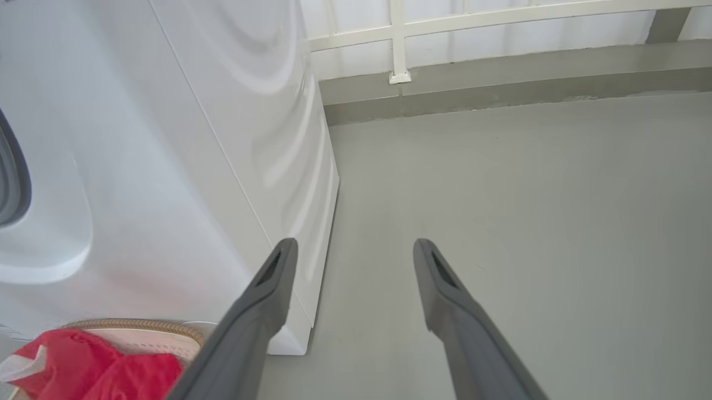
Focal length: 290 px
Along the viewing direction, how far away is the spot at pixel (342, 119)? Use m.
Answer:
1.045
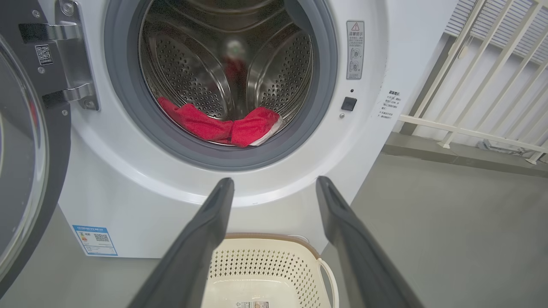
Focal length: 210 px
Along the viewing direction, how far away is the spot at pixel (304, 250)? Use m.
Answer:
0.510
